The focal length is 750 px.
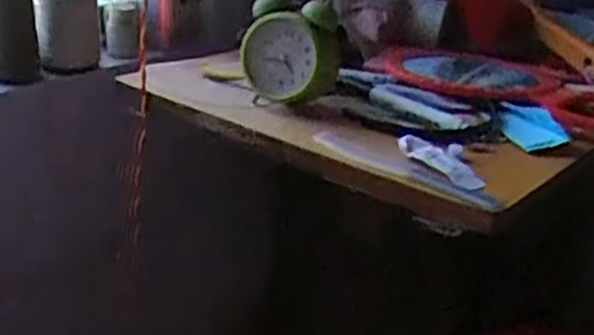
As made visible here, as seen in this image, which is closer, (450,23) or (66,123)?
(66,123)

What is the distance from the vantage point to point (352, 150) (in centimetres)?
62.1

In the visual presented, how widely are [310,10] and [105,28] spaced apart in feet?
1.28

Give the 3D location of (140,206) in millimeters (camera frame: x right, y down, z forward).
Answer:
(-166, 42, 800)

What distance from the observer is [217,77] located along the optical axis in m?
0.77

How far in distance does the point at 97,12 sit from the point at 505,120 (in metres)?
0.50

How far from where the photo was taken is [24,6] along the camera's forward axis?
0.76 m

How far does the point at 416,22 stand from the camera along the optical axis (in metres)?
0.89

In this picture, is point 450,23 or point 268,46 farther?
point 450,23

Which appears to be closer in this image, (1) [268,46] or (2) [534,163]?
(2) [534,163]

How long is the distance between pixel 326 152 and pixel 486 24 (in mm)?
405

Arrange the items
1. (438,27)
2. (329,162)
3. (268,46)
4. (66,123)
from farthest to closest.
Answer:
(438,27)
(66,123)
(268,46)
(329,162)

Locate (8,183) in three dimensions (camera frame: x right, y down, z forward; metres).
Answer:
(-0.303, 0.017, 0.790)

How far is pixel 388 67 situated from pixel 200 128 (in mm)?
209

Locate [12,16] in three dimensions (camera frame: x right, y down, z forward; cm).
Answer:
(-28.4, -15.1, 75.1)

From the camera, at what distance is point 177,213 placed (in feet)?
2.71

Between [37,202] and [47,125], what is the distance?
97 mm

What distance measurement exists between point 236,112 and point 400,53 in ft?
0.80

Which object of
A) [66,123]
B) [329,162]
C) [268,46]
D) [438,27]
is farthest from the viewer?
[438,27]

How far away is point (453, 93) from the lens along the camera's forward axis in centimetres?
72.8

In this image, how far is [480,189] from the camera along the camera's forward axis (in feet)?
1.86

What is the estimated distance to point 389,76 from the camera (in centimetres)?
75.7

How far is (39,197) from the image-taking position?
0.81 meters
